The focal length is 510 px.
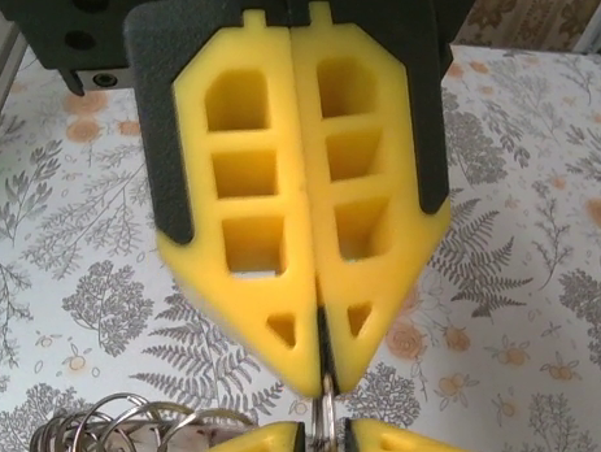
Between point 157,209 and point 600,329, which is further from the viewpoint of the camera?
point 600,329

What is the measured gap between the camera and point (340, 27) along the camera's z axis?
0.284 ft

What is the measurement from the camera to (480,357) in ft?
1.158

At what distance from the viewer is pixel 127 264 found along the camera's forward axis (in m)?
0.371

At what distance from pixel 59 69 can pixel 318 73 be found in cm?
6.8

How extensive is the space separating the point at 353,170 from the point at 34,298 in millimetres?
321

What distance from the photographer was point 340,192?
86mm

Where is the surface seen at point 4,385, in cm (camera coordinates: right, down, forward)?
(-17.9, 9.6, 30.6)

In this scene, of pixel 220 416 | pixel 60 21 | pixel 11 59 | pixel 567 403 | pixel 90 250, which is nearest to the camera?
pixel 60 21

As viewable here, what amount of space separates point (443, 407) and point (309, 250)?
284 millimetres

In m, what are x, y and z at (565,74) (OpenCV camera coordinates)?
(0.327, -0.186, 0.618)

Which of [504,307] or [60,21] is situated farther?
[504,307]

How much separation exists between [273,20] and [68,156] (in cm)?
39.7

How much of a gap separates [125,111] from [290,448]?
0.454 metres

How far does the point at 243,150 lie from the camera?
8.4 centimetres

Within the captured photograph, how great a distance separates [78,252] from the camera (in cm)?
37.3

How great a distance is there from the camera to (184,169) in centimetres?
8.3

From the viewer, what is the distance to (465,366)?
347 mm

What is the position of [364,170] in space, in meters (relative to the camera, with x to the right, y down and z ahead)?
(0.012, -0.010, 0.095)

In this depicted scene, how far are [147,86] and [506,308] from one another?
14.30 inches

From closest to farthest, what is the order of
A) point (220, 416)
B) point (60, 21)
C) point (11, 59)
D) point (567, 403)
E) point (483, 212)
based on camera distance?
point (60, 21) → point (220, 416) → point (567, 403) → point (483, 212) → point (11, 59)

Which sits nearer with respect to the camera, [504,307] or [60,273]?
[60,273]

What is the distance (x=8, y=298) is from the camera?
0.344 metres
